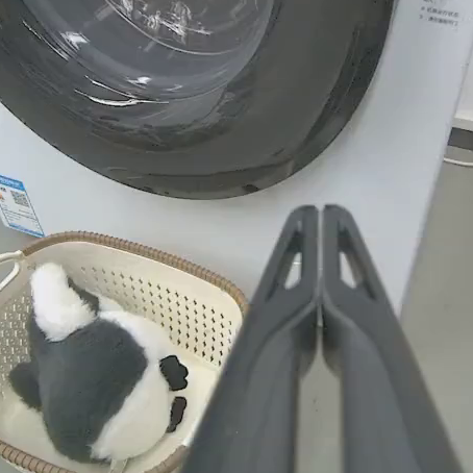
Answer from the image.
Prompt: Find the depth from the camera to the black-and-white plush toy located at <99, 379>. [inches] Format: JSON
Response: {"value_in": 19.7}

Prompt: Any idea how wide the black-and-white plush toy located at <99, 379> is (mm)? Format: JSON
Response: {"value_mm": 191}

